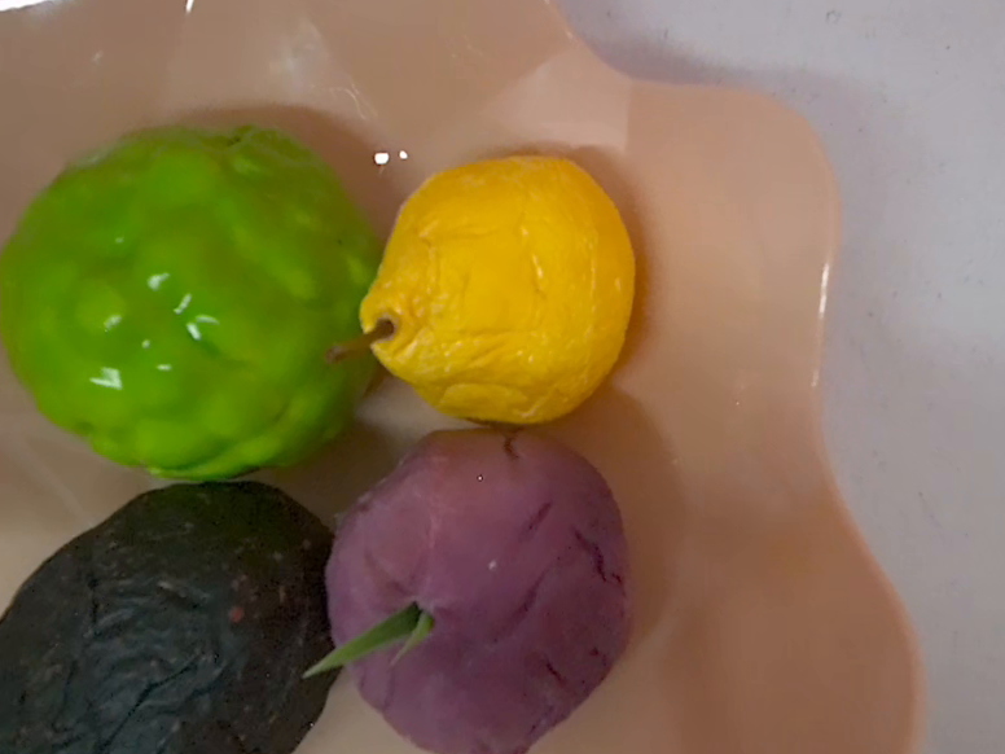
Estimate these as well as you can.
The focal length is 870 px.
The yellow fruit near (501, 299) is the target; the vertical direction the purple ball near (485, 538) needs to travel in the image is up.
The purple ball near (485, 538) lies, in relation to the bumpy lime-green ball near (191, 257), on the right side of it in the image.
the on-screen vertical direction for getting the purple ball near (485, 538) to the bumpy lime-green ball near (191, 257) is up
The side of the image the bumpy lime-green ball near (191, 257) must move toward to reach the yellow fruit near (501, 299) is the right.
